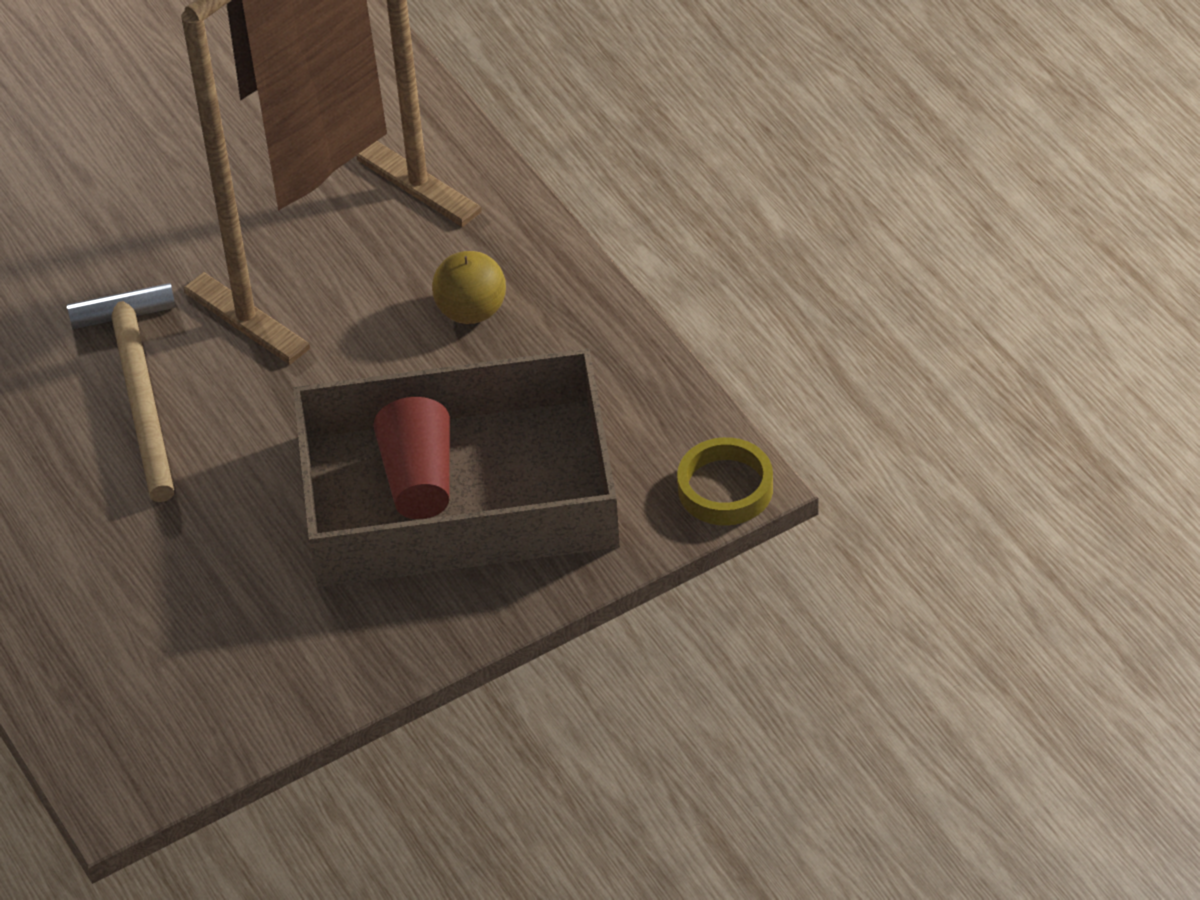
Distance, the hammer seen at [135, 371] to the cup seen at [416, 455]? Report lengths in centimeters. 35 cm
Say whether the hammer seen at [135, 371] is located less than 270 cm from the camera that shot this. no
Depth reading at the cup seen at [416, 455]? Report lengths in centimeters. 347 cm
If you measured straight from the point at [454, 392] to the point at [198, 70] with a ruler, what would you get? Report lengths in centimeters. 42 cm
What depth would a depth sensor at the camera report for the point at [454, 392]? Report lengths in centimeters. 356 cm
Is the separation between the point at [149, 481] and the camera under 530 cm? yes
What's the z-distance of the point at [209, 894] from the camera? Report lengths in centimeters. 401 cm
